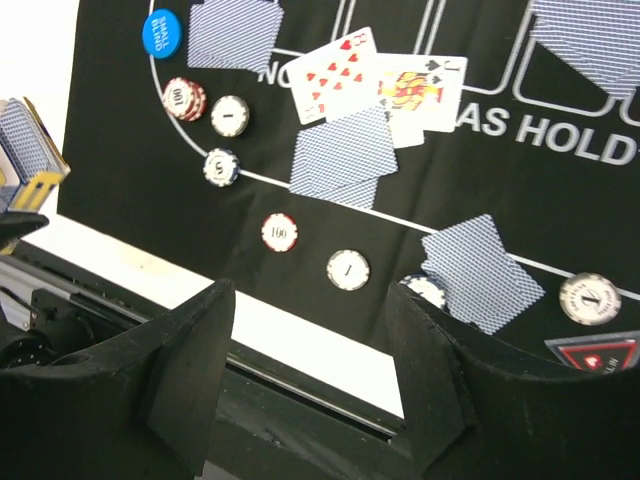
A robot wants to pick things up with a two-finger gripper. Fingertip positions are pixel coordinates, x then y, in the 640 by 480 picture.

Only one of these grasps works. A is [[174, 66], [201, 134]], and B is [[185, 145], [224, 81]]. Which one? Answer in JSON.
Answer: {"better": "A", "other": "slips"}

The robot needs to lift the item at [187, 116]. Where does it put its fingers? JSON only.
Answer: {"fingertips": [[183, 128], [194, 71]]}

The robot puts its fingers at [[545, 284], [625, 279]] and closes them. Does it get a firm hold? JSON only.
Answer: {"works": true}

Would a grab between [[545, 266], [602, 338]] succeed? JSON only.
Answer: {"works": true}

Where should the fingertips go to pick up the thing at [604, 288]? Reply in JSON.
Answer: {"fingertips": [[553, 318], [619, 271]]}

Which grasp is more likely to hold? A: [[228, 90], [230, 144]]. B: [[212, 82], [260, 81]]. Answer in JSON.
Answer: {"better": "A", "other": "misses"}

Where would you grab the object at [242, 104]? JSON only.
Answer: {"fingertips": [[229, 146], [241, 87]]}

